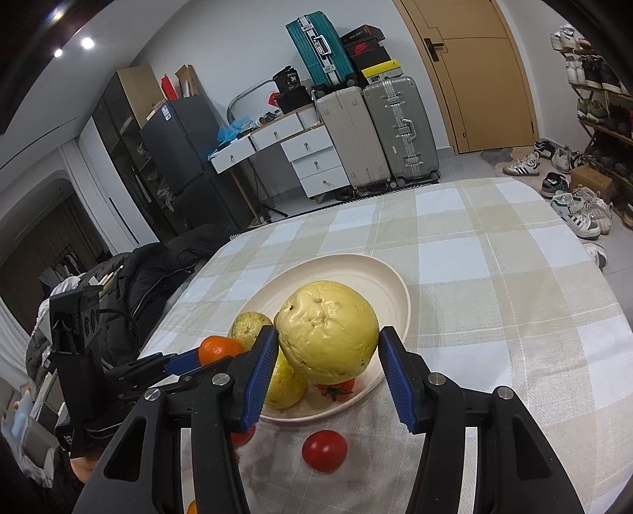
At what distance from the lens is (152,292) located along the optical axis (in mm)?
627

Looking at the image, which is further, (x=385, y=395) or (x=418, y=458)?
(x=385, y=395)

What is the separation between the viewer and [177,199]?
196.8 cm

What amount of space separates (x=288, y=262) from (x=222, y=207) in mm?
1848

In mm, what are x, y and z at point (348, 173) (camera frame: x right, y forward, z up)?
(141, 1580, 699)

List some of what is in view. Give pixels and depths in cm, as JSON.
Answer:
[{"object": "checked tablecloth", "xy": [514, 285], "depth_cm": 18.4}, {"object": "round cream plate", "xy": [400, 285], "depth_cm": 21.5}]

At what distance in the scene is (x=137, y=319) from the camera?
1.827 feet

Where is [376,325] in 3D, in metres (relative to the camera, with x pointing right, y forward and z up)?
(0.023, 0.116, -0.025)

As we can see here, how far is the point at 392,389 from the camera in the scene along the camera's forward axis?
0.090 metres

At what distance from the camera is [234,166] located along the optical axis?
191.0cm

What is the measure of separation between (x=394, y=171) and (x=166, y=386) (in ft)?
5.399

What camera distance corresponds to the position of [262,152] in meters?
1.929

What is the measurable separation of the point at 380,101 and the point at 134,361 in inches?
62.84

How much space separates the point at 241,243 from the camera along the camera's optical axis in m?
0.538

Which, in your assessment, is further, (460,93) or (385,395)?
(460,93)

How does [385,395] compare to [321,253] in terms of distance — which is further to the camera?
[321,253]

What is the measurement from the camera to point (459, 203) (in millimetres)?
325

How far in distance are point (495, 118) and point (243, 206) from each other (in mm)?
2357
